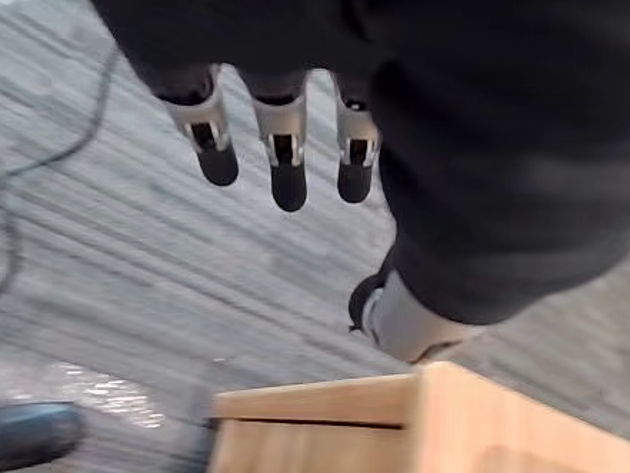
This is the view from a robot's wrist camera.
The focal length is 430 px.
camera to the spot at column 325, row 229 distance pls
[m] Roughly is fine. Roughly 0.81 m from the viewpoint.
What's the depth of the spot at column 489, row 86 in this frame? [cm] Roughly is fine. About 5 cm from the camera.
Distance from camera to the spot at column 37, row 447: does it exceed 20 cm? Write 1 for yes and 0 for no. 1
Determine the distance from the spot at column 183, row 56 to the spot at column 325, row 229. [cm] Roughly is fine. Around 73 cm.
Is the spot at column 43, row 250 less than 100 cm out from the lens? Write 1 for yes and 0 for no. 1
